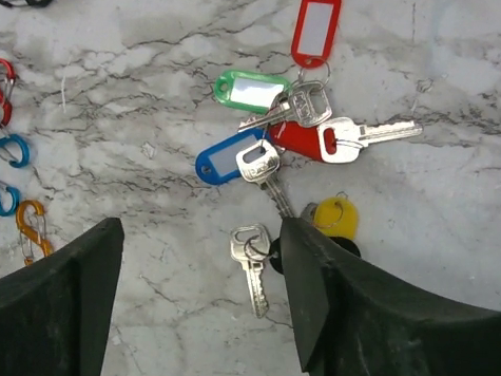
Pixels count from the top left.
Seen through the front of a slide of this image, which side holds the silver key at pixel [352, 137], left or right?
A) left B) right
B
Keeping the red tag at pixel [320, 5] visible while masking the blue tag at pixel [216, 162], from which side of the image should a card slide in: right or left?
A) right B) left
B
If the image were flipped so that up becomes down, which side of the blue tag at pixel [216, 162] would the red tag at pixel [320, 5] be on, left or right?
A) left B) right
B
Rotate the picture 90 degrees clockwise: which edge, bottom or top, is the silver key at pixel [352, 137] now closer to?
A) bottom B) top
A
